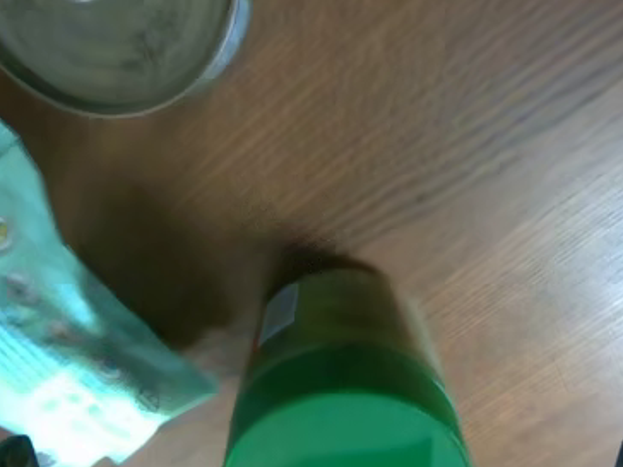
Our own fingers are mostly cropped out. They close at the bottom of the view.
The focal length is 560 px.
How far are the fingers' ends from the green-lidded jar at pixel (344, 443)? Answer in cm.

It's 4.2 centimeters.

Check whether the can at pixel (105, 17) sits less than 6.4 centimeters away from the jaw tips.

no

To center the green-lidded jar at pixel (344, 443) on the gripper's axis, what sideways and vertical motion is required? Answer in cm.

Move 0.3 centimeters to the right and 2.6 centimeters down.

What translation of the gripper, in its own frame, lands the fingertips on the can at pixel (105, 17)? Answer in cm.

The fingertips will meet the can at pixel (105, 17) after a gripper-frame move of 6.1 centimeters to the left, 6.9 centimeters up and 9.1 centimeters forward.

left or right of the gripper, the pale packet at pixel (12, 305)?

My answer: left.

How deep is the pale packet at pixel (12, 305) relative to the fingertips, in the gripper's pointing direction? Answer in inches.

Something like 3.0 inches.

